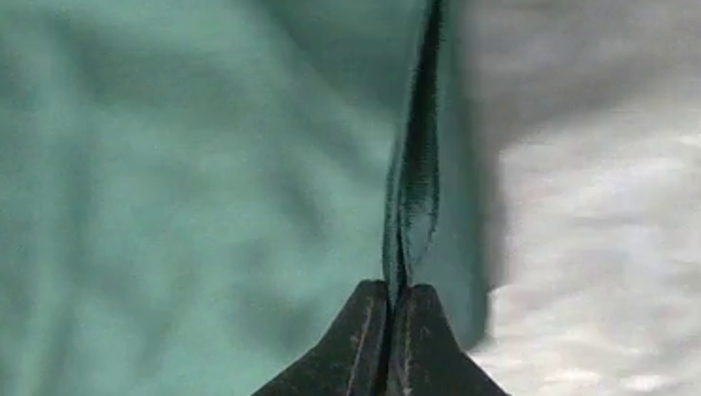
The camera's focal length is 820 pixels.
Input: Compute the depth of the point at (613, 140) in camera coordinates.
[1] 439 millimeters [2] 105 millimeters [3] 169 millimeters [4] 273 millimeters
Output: 3
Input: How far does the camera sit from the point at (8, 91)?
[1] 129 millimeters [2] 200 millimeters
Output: 2
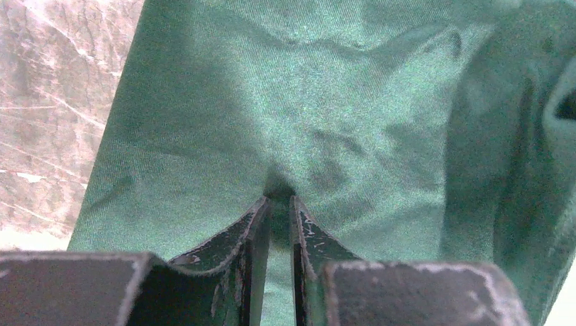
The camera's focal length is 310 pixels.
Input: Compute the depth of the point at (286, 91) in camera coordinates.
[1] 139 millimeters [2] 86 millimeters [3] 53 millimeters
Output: 1
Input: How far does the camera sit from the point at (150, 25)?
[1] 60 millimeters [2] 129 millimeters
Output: 2
